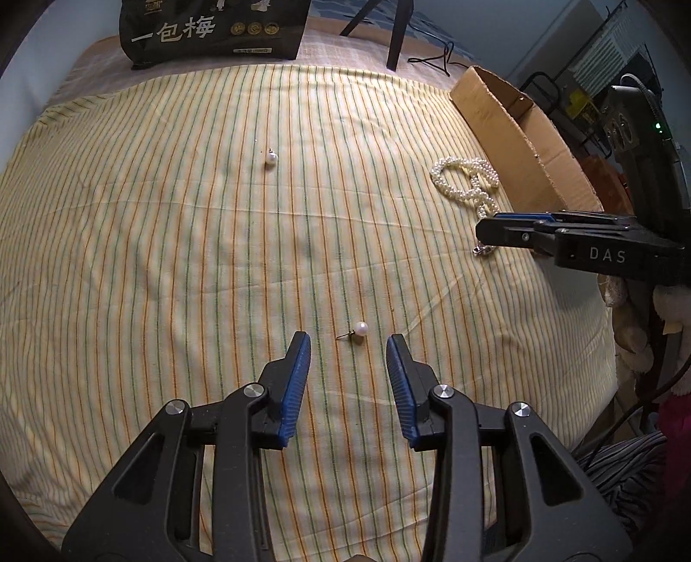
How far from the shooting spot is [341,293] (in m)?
0.158

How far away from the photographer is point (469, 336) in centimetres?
17.1

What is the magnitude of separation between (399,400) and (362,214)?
0.129m

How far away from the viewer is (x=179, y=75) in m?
0.177

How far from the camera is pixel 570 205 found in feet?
0.920

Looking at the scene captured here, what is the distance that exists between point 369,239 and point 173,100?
225 mm

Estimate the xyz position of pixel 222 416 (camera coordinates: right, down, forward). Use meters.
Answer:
(-0.036, 0.042, 0.064)

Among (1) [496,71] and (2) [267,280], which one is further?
(1) [496,71]

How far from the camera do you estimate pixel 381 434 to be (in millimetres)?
135

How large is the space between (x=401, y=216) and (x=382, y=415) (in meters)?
0.136

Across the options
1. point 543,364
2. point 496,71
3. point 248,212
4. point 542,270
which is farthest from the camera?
point 496,71

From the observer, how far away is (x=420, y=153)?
223mm

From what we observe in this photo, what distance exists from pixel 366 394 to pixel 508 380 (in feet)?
0.399

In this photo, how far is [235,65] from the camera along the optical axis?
213 mm

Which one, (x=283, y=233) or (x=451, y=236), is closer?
(x=283, y=233)

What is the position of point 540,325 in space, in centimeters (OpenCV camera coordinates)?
(18.5, 5.0, 20.0)

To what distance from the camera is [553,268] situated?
9.15 inches

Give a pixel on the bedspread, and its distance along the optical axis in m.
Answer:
(173, 242), 0.136 m
